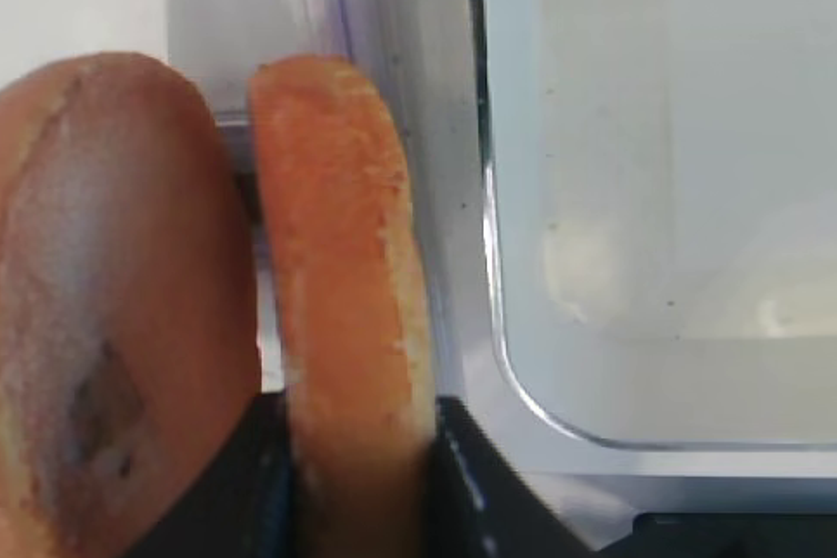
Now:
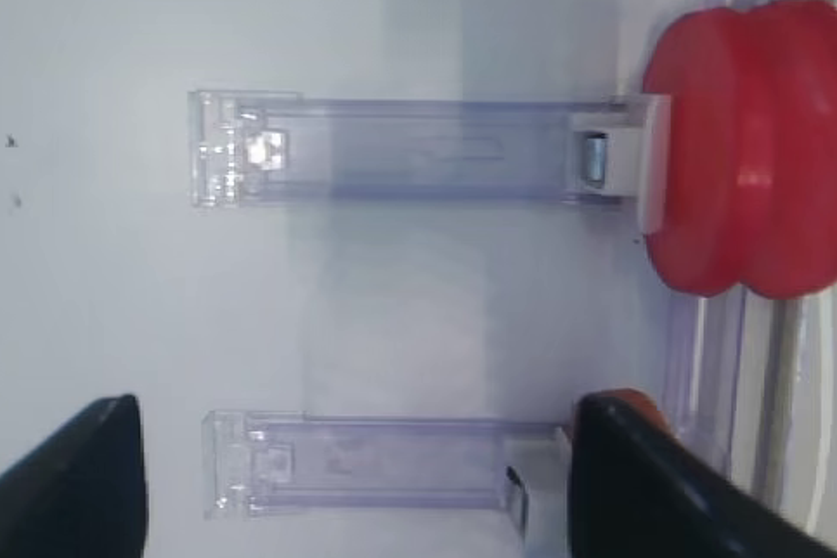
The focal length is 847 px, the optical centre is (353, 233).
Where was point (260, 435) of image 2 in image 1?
out of view
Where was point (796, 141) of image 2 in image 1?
out of view
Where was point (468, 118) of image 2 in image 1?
out of view
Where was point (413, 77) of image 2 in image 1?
out of view
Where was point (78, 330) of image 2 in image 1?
out of view
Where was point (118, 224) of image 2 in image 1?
out of view
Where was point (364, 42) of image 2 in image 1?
out of view
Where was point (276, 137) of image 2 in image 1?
out of view
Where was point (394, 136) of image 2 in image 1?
out of view
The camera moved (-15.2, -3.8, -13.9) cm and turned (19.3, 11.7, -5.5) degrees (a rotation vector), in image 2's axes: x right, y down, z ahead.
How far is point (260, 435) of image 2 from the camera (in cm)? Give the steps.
In image 1: out of view, so can't triangulate
Depth: about 30.9 cm
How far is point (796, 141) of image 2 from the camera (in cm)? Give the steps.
In image 1: out of view, so can't triangulate
Depth: about 21.4 cm
